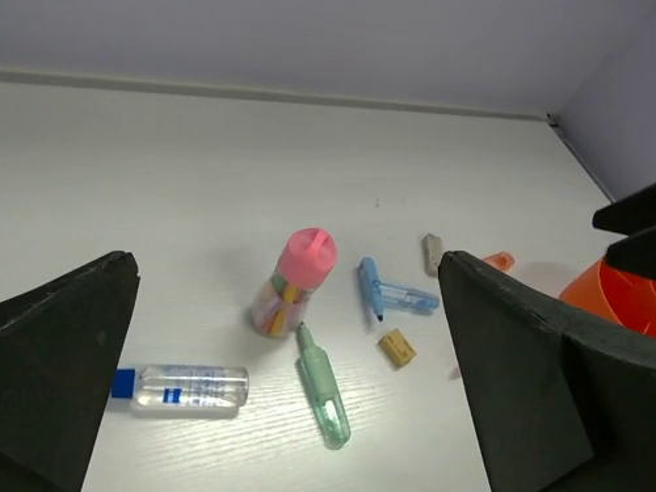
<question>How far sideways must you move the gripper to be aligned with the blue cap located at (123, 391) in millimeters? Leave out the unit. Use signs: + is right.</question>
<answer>-133</answer>
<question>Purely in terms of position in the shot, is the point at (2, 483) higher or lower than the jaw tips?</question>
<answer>lower</answer>
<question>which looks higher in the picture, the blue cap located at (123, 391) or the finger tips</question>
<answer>the finger tips</answer>
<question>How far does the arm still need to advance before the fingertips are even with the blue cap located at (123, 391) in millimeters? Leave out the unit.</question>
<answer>53</answer>
